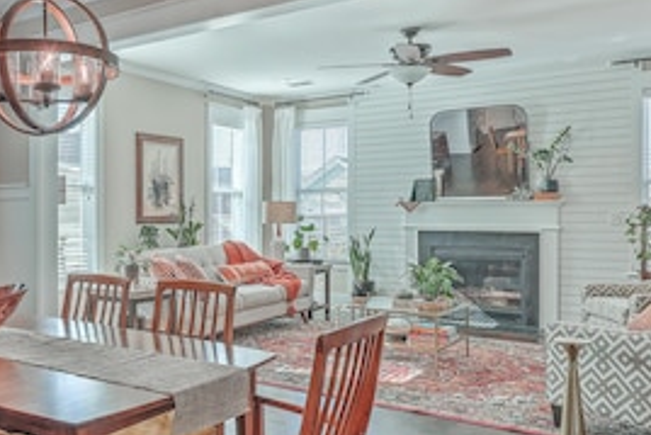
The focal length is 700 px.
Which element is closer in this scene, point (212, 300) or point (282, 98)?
point (212, 300)

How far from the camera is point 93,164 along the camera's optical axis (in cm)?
675

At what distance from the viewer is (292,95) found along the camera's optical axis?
9347 mm

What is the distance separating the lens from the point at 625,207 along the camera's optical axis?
7.83 meters

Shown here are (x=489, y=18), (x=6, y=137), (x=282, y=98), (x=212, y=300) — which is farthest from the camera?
(x=282, y=98)

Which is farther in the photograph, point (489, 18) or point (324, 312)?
point (324, 312)

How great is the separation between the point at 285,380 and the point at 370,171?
13.7 feet

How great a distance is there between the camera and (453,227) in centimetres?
842

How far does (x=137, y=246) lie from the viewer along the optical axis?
286 inches

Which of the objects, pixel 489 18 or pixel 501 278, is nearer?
pixel 489 18

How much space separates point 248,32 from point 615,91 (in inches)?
151

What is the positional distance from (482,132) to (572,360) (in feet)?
14.5

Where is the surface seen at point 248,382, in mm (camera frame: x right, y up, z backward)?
(-271, -563, -2403)

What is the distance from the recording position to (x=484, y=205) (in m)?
8.31

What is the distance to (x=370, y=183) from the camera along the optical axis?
29.4 ft

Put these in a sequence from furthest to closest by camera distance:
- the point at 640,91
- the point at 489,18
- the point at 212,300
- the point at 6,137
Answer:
the point at 640,91, the point at 489,18, the point at 6,137, the point at 212,300

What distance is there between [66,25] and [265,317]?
5183 mm

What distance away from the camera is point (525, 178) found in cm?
817

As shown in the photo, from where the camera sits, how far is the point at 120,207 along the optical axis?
710cm

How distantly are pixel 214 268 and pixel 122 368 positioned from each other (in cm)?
506

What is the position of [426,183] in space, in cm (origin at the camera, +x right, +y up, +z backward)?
(105, 39, -854)

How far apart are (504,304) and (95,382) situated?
21.6 feet

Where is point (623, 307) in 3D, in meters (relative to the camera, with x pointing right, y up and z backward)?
(2.19, -0.70, -6.22)
